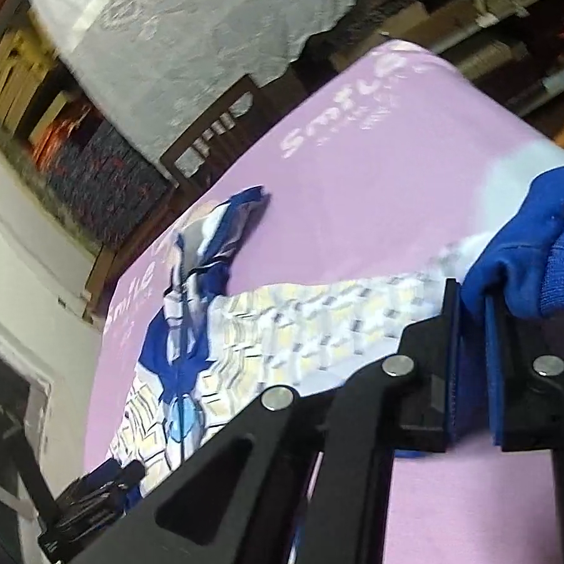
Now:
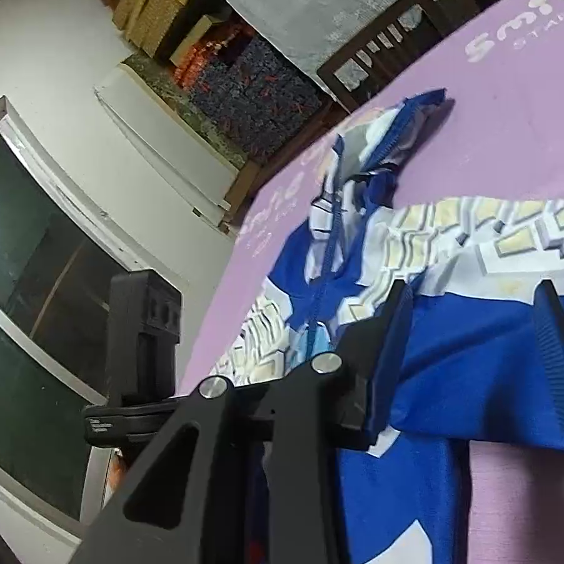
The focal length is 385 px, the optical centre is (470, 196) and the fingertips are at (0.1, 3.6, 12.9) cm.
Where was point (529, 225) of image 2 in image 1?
[318, 305]
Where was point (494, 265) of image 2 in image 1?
[302, 338]
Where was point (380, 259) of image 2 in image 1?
[221, 339]
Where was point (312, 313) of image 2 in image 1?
[178, 388]
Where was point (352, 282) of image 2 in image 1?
[203, 359]
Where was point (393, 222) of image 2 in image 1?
[226, 308]
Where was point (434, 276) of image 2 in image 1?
[261, 349]
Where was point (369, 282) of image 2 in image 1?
[215, 357]
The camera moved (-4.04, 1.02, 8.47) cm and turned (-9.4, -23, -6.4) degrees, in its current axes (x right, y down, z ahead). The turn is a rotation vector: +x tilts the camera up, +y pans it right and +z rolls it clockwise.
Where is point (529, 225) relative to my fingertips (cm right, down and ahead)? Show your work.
Match in image 1: (318, 305)
Lens distortion: too large to triangulate
Estimated depth ≈ 21.0 cm
Right of the camera = (x - centre x) * depth / focal length = (529 - 470) * 21.0 / 385 = 3.2 cm
Down from the camera = (y - centre y) * depth / focal length = (225 - 196) * 21.0 / 385 = 1.6 cm
From the fingertips = (right, down, depth) - fingertips = (3.2, 1.6, 21.0) - (0.1, 3.6, 12.9) = (3.1, -2.0, 8.1) cm
Between the fingers? no
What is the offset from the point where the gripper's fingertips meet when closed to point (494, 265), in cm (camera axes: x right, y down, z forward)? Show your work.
Match in image 1: (302, 338)
Lens distortion: too large to triangulate
Estimated depth ≈ 20.9 cm
Right of the camera = (x - centre x) * depth / focal length = (494 - 470) * 20.9 / 385 = 1.3 cm
Down from the camera = (y - centre y) * depth / focal length = (265 - 196) * 20.9 / 385 = 3.7 cm
From the fingertips = (right, down, depth) - fingertips = (1.3, 3.7, 20.9) - (0.1, 3.6, 12.9) = (1.2, 0.1, 8.0) cm
Between the fingers? no
